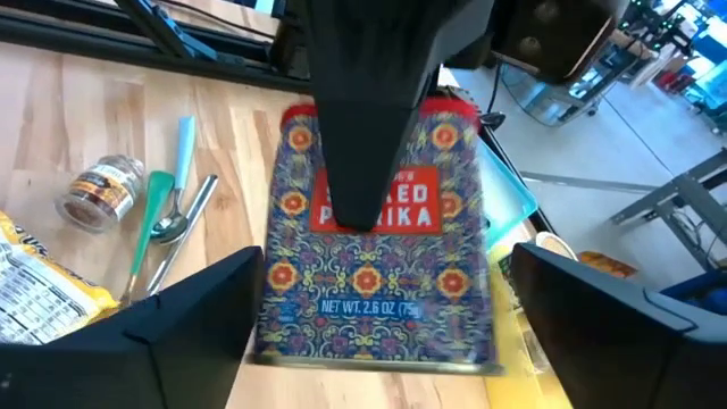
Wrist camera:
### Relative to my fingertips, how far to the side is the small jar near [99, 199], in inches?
left by 8.0 in

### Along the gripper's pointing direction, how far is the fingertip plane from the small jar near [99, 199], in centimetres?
15.5 cm

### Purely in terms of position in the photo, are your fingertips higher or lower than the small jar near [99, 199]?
lower

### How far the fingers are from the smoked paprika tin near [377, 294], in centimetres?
1.6 cm

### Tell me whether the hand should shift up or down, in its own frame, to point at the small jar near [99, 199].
down

